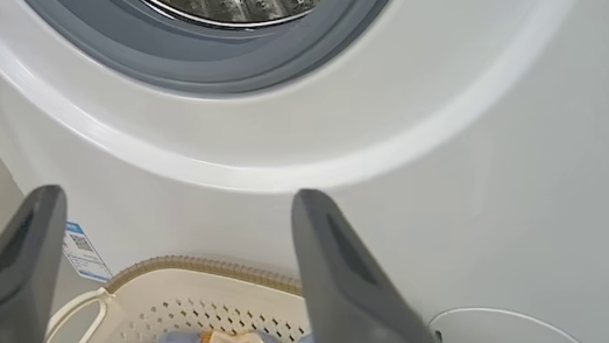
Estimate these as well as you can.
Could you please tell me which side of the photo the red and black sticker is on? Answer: The sticker is on the left, but it is blue and white rather than red and black.
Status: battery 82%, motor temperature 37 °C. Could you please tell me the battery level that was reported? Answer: The reported battery level is 82%.
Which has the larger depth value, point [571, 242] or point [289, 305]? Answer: point [289, 305]
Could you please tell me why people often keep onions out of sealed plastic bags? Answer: Sealed bags trap moisture, which can make onions sprout or rot sooner.
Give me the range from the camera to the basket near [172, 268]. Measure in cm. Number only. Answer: 51.8
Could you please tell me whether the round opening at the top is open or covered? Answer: It is open.
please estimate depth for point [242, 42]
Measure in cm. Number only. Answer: 39.2
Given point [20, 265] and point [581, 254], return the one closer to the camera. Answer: point [20, 265]
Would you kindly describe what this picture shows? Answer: Two grey gripper fingers are in front of a white washing machine, with a cream laundry basket holding some clothes below its round opening.
